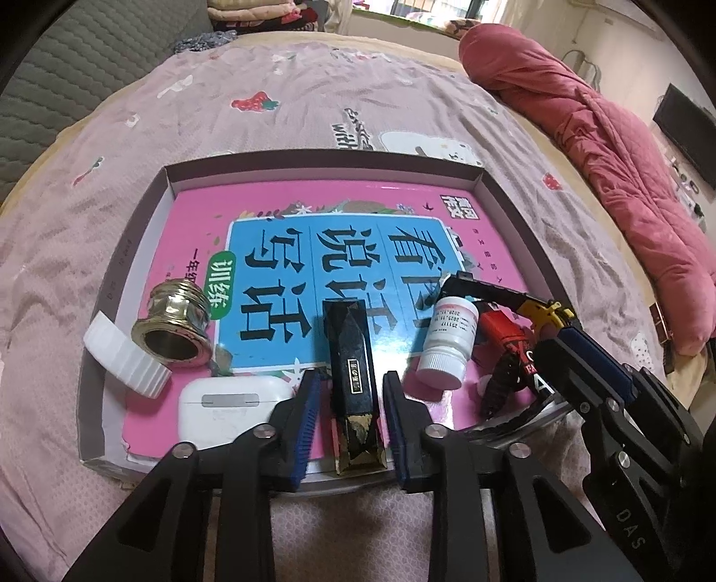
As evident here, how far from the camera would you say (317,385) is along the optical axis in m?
0.113

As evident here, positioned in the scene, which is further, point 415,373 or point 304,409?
point 415,373

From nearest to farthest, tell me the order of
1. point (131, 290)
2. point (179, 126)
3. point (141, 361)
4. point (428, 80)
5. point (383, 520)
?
1. point (141, 361)
2. point (383, 520)
3. point (131, 290)
4. point (179, 126)
5. point (428, 80)

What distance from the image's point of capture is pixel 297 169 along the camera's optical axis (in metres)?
0.208

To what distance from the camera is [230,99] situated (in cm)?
30.2

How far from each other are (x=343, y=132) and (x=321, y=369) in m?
0.284

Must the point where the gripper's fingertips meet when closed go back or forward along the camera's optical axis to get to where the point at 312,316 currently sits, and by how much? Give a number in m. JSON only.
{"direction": "forward", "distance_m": 0.024}

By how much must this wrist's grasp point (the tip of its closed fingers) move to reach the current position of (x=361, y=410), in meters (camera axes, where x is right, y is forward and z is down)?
(0.003, -0.019, 0.009)

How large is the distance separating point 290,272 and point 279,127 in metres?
0.230

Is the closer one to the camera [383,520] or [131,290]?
[383,520]

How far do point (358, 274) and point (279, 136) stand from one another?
21.7cm

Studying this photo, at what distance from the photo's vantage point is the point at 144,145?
0.738 feet

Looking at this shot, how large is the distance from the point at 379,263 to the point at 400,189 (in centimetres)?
9.3

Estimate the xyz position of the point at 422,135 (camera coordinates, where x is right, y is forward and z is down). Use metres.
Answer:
(0.094, 0.321, -0.237)

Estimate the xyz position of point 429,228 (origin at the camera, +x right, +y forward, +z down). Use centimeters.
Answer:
(6.1, 21.0, -6.3)

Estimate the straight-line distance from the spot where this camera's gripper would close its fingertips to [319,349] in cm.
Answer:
2.7

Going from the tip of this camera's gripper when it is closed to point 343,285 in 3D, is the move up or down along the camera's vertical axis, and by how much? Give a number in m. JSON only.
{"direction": "up", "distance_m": 0.048}

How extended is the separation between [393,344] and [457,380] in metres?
0.042

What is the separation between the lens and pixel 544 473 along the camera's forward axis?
0.052 m

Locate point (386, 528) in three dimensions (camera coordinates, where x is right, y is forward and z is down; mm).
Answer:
(18, 114, 120)

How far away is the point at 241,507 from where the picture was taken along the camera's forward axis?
0.048 m

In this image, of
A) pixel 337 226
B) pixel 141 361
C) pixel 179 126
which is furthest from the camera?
pixel 179 126

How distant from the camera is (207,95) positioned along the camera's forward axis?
1.001 ft

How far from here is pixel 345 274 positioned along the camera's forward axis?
0.567 feet

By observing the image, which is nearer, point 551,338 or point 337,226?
point 551,338

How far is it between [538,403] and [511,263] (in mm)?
130

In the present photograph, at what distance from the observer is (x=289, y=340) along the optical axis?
0.478 feet
